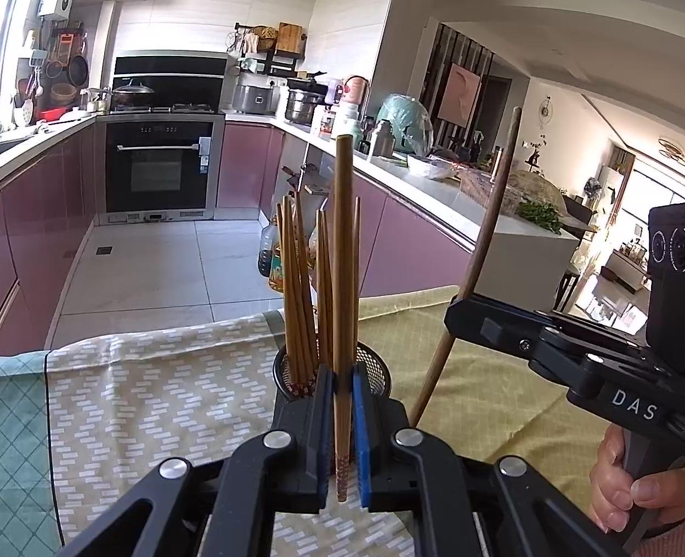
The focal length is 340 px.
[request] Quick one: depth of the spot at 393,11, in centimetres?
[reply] 141.3 cm
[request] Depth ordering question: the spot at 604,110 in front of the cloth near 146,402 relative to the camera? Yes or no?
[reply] no
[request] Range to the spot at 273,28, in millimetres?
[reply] 2161 mm
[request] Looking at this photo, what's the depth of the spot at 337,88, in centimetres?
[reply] 176.3 cm
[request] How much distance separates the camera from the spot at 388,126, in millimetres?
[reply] 1339 mm
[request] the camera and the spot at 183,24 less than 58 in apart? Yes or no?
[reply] no
